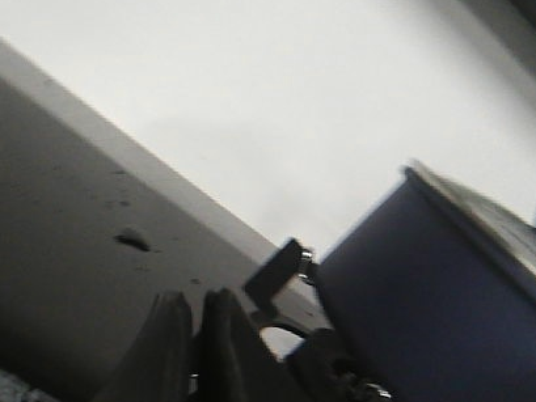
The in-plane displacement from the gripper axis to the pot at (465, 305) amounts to 122 mm right and 95 mm down.
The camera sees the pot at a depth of 293 mm.
